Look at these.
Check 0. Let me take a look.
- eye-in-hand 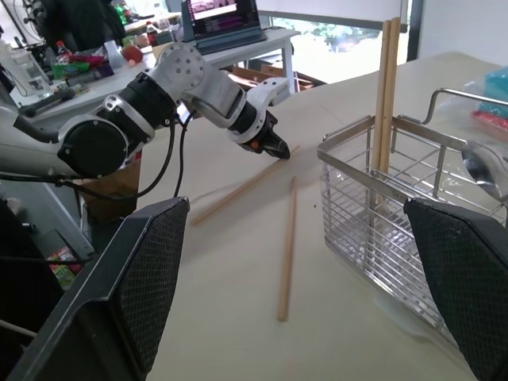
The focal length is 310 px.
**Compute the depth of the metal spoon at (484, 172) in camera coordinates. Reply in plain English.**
That's 196 millimetres.

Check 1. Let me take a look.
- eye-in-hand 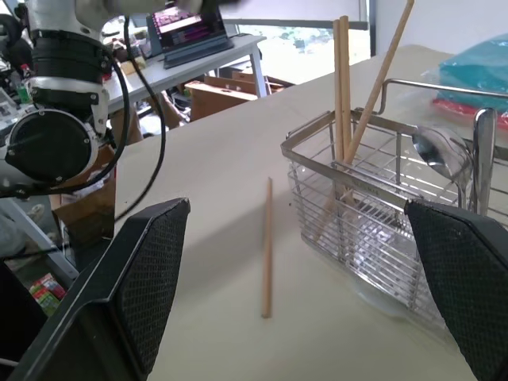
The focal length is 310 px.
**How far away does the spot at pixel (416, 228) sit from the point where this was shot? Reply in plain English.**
97 millimetres or so.

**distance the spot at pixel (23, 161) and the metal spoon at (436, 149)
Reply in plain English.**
322 millimetres

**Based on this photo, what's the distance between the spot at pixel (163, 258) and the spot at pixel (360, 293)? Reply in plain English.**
I'd say 272 millimetres.

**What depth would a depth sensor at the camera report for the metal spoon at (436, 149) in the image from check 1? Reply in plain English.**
Roughly 208 millimetres from the viewpoint.

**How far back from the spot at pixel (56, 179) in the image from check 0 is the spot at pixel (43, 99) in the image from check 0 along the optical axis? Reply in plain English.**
The gap is 783 millimetres.

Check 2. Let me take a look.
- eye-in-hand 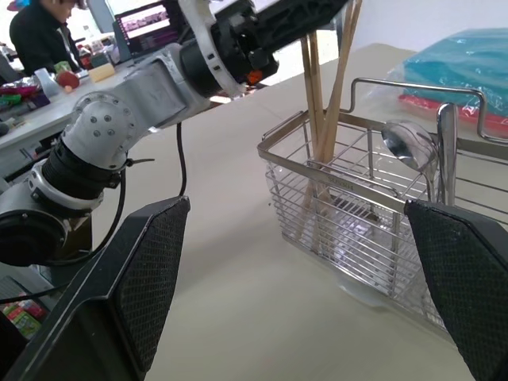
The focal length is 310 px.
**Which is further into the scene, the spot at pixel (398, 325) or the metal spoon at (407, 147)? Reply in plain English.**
I'd go with the spot at pixel (398, 325).

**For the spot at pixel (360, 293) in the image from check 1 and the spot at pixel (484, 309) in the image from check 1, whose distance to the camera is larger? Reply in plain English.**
The spot at pixel (360, 293) in the image from check 1 is further away.

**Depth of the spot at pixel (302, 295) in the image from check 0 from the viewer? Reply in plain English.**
Somewhere near 320 millimetres.

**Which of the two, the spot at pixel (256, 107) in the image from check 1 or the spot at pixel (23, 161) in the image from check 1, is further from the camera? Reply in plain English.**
The spot at pixel (256, 107) in the image from check 1, it's more distant.

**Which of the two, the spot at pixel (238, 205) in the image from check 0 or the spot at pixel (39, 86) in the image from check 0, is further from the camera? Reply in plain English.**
the spot at pixel (39, 86) in the image from check 0

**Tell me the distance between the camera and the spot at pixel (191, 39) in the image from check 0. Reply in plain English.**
It's about 1378 millimetres away.

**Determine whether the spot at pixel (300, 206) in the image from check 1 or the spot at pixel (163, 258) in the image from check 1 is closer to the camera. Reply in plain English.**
The nearer one is the spot at pixel (163, 258) in the image from check 1.

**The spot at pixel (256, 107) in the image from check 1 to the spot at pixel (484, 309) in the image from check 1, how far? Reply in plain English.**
That's roughly 685 millimetres.

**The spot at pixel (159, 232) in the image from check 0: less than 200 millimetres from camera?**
yes

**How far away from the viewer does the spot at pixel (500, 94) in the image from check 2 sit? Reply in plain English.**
The depth is 433 millimetres.

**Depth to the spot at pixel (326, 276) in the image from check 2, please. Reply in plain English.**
It's roughly 326 millimetres from the lens.

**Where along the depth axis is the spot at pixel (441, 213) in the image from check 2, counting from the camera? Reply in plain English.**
84 millimetres.

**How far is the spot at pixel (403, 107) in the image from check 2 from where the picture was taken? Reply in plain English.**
Depth: 554 millimetres.

